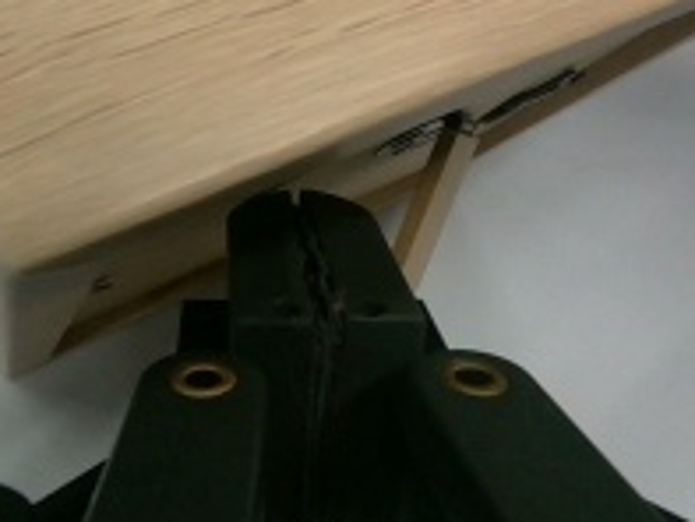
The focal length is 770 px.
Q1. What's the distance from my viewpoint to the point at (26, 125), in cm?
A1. About 5.9 cm

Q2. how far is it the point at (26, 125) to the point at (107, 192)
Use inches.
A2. About 0.3 in

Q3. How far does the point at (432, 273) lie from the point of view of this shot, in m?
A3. About 0.191 m

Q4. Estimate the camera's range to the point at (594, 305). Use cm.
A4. About 19.5 cm

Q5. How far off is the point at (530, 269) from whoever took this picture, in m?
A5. About 0.197 m

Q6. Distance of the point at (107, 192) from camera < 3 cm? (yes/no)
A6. No

